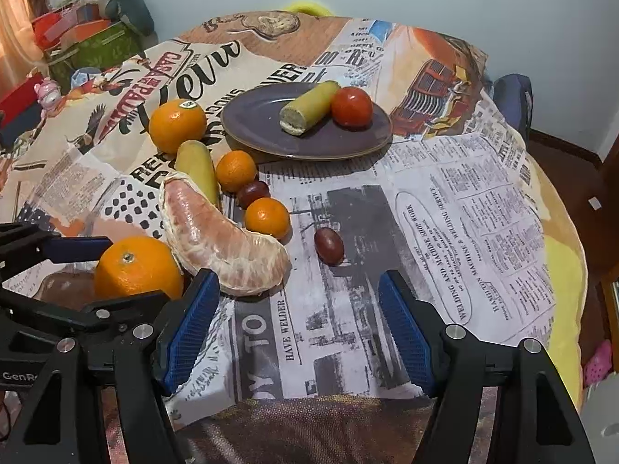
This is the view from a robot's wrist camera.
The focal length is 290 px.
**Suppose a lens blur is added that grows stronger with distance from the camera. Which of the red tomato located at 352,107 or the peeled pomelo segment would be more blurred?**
the red tomato

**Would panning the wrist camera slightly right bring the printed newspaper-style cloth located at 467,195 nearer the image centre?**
yes

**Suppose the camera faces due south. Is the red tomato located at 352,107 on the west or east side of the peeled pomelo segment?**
west

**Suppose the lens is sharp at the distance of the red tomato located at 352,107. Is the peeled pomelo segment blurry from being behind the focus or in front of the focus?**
in front of the focus

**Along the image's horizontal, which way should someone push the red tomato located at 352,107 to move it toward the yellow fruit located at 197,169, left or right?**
left

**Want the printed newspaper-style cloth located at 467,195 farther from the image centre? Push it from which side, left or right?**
left

